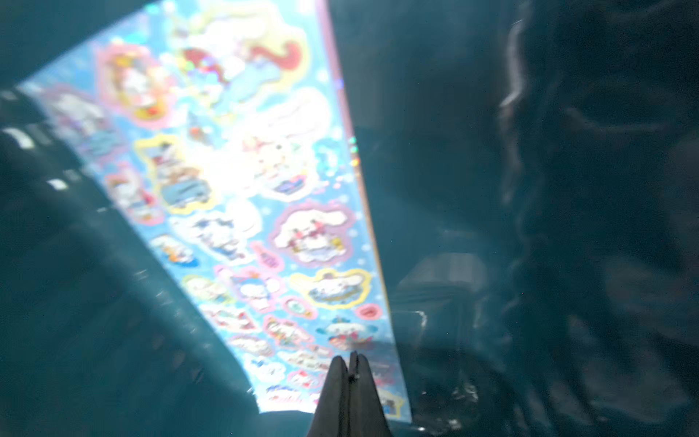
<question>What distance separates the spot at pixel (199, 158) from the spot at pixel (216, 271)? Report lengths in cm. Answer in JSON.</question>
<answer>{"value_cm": 4.2}</answer>
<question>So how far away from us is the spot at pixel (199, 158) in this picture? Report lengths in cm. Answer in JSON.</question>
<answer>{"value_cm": 6.5}</answer>
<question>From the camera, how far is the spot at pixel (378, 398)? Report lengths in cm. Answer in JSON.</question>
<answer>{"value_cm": 6.9}</answer>
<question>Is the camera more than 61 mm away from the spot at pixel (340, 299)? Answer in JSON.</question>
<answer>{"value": true}</answer>
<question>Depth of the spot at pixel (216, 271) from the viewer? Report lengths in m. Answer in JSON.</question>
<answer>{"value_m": 0.090}</answer>
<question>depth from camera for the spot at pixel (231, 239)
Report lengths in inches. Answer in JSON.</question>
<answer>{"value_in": 3.2}</answer>
